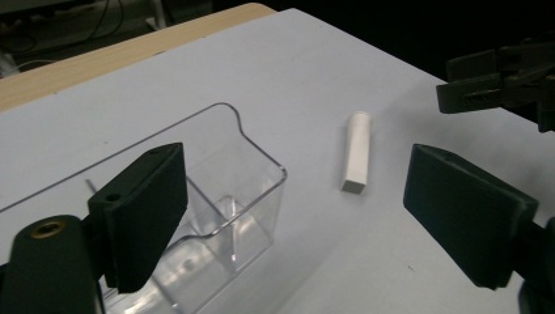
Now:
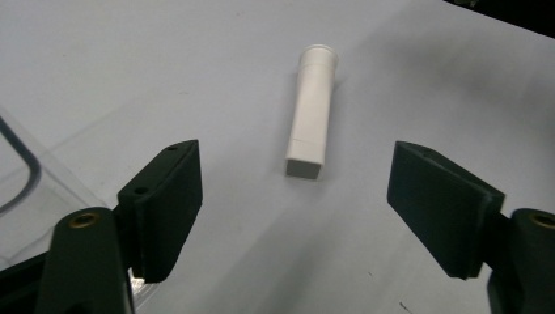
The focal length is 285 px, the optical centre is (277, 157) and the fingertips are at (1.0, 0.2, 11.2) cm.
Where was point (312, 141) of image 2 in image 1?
[359, 170]
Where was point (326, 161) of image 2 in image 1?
[367, 183]
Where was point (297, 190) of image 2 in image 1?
[348, 200]
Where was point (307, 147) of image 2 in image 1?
[356, 174]
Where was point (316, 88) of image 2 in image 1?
[360, 139]
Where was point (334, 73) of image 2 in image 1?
[370, 130]
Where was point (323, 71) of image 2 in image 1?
[365, 128]
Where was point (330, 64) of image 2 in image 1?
[368, 125]
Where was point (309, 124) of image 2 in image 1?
[357, 160]
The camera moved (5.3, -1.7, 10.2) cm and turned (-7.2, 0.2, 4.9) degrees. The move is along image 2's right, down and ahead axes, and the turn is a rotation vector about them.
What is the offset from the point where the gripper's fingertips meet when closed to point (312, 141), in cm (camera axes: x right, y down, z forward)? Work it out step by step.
Same point in image 1: (359, 170)
Lens distortion: small
With the camera's turn undone = (359, 170) rotated by (7.2, -0.2, -4.9) degrees = (358, 127)
Shift in x = 358 − 312 = 46 px
Pixels from centre = 358 − 277 = 81 px
Depth = (focal length × move right − pixels from centre × move ahead) / shift = (285 × 5.3 − 81 × 10.2) / 46 = (1510.5 − 826.2) / 46 = 684.3 / 46 = 14.9 cm
Right of the camera = (x − centre x) × depth / focal length = (312 − 277) × 14.9 / 285 = 1.8 cm
Down from the camera = (y − centre y) × depth / focal length = (141 − 157) × 14.9 / 285 = -0.8 cm
From the fingertips = (right, down, depth) − fingertips = (1.8, -0.8, 14.9) − (1.0, 0.2, 11.2) = (0.8, -1.0, 3.7) cm
Between the fingers? no
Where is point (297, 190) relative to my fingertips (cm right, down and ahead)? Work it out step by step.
Same point in image 1: (348, 200)
Lens distortion: small
With the camera's turn undone = (348, 200) rotated by (7.2, -0.2, -4.9) degrees = (348, 158)
Shift in x = 348 − 297 = 51 px
Pixels from centre = 348 − 277 = 71 px
Depth = (focal length × move right − pixels from centre × move ahead) / shift = (285 × 5.3 − 71 × 10.2) / 51 = (1510.5 − 724.2) / 51 = 786.3 / 51 = 15.4 cm
Right of the camera = (x − centre x) × depth / focal length = (297 − 277) × 15.4 / 285 = 1.1 cm
Down from the camera = (y − centre y) × depth / focal length = (190 − 157) × 15.4 / 285 = 1.8 cm
From the fingertips = (right, down, depth) − fingertips = (1.1, 1.8, 15.4) − (1.0, 0.2, 11.2) = (0.1, 1.6, 4.2) cm
Between the fingers? no
